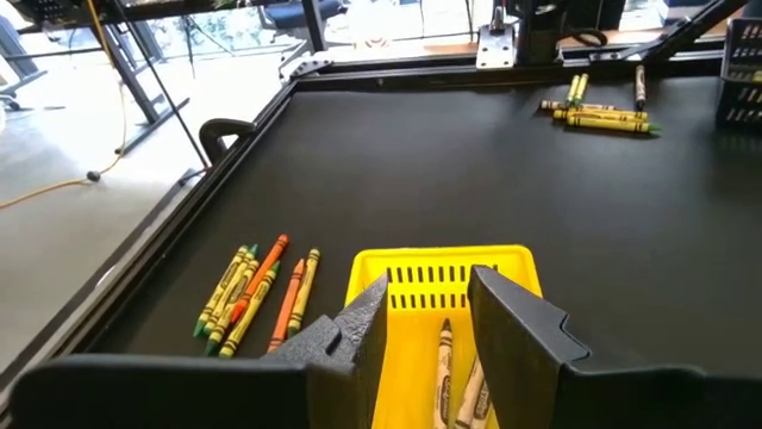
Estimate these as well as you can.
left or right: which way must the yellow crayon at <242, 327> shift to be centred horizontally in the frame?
right
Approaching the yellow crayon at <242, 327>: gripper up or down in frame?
down
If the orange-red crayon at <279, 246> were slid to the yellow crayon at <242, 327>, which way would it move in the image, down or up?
down
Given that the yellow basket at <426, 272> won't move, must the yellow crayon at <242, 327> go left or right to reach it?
right
